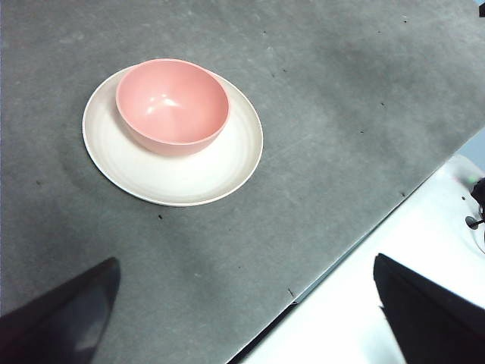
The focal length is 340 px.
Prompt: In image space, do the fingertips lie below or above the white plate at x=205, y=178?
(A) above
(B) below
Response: B

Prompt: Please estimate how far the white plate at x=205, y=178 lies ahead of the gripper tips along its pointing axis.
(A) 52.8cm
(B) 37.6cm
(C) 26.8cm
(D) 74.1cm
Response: C

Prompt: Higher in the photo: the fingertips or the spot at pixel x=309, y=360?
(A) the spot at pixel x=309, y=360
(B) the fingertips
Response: B

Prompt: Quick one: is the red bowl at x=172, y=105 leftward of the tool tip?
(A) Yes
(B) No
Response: A

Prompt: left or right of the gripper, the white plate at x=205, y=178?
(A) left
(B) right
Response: A

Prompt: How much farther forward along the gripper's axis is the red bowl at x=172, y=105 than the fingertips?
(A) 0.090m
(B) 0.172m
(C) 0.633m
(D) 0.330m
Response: D

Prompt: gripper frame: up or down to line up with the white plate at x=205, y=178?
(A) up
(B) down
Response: B

